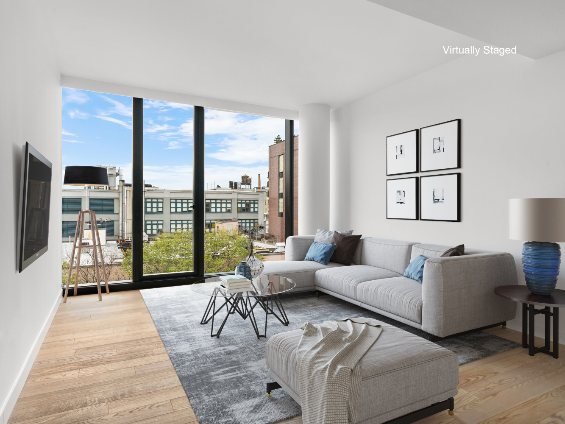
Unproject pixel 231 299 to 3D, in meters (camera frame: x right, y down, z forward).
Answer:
(-0.54, 0.94, 3.84)

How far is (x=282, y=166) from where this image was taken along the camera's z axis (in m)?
6.24

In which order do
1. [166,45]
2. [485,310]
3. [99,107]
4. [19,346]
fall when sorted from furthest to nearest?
[99,107] > [166,45] > [485,310] > [19,346]

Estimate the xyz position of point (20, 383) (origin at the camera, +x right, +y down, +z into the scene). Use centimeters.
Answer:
(-165, 109, 233)

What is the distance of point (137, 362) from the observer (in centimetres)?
275

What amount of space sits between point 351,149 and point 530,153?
264cm

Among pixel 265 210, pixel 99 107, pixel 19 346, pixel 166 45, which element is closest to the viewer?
pixel 19 346

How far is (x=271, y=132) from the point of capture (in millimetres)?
6151

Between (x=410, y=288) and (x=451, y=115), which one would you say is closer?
(x=410, y=288)

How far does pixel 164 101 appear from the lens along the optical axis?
17.5 feet

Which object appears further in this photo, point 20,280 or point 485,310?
point 485,310

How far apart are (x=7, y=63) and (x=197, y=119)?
11.1 ft

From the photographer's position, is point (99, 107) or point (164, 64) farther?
point (99, 107)

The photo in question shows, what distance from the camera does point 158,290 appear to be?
16.8 ft

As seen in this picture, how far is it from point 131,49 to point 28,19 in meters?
1.20

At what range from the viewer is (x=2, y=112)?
208cm

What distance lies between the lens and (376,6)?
117 inches

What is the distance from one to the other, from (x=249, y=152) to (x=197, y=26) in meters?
2.67

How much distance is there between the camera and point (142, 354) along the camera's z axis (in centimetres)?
290

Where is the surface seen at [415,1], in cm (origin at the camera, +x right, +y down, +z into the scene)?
(87, -137, 231)

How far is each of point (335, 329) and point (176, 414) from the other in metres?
1.01

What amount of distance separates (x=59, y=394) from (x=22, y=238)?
1005mm

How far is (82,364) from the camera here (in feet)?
9.01
